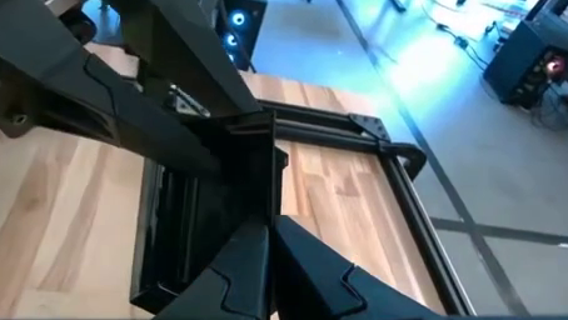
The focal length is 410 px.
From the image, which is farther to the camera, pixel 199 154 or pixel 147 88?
pixel 147 88

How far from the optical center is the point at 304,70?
2.76m

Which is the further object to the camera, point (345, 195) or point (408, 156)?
point (408, 156)

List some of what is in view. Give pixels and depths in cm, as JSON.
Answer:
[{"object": "square plate", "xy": [168, 235], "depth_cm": 12.8}]

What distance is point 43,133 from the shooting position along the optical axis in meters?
0.49

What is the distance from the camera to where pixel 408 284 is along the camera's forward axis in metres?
0.50

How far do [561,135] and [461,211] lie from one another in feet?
5.33

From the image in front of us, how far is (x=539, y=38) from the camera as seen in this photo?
313.1 centimetres

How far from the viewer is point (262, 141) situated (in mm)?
119

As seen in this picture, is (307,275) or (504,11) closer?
(307,275)

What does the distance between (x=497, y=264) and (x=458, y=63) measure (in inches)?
90.68

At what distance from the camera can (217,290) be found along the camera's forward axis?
6.4 centimetres

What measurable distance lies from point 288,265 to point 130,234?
1.254 feet

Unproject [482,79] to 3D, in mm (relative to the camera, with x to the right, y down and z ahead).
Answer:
(1634, -670, 3584)

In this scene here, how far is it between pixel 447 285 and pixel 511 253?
5.642 ft

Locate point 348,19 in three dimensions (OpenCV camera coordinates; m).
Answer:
(0.566, -1.263, 3.755)

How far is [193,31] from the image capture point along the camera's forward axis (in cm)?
12.7

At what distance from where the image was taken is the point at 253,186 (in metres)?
0.12
